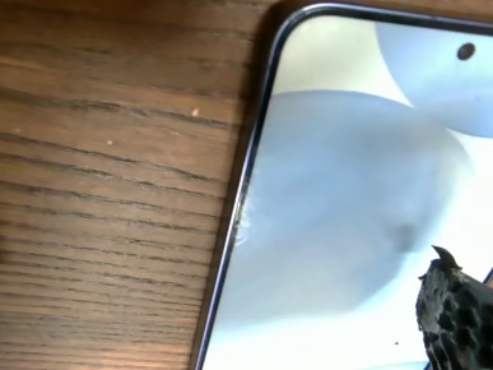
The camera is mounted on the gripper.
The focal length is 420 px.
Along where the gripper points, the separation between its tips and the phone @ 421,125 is 0.012 m.
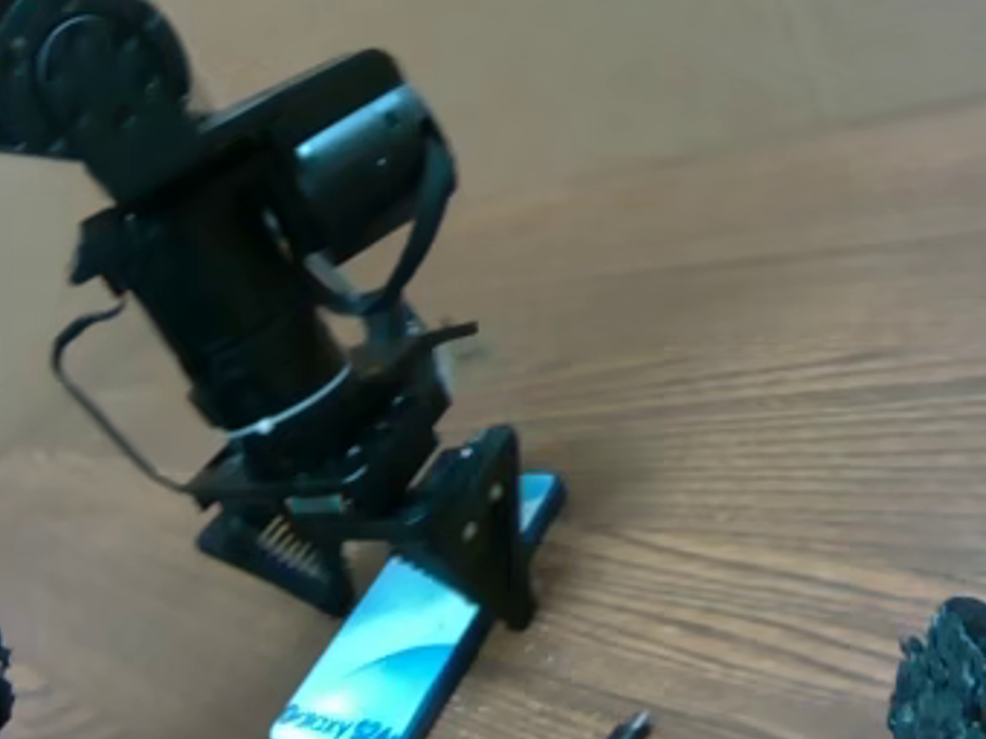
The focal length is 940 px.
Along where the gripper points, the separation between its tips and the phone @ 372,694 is 0.200 m.
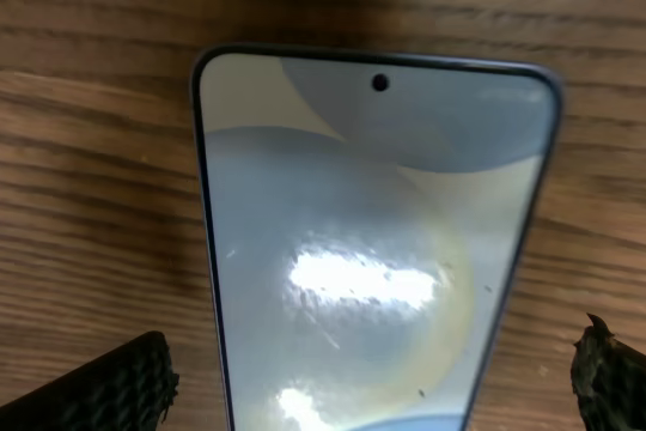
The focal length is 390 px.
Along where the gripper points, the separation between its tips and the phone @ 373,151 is 0.016 m.
